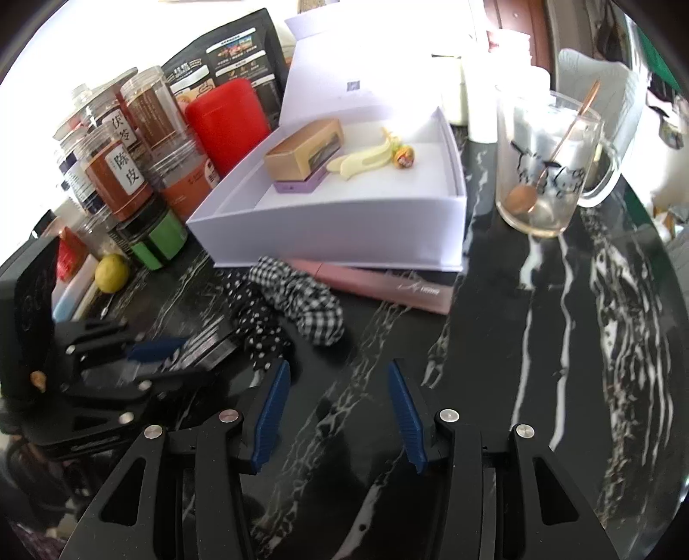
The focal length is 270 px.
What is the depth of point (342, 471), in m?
0.114
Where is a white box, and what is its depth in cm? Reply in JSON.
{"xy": [388, 216], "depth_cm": 15.1}
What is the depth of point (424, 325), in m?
0.153
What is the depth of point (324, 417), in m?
0.135
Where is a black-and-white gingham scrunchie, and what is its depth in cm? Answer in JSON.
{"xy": [305, 300], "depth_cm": 15.0}
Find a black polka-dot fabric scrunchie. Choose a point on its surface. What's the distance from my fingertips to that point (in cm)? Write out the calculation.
Where the fingertips would meet: pixel (340, 367), depth ≈ 12.9 cm
Black polka-dot fabric scrunchie: pixel (252, 315), depth ≈ 16.1 cm
Forward = object depth − fingertip depth = 16.1 − 12.9 = 3.2 cm
Right of the fingertips ≈ -5.5 cm
Down from the fingertips ≈ -2.3 cm
Distance = √(forward² + right² + down²) = √(3.2² + (-5.5)² + (-2.3)²) = 6.8 cm
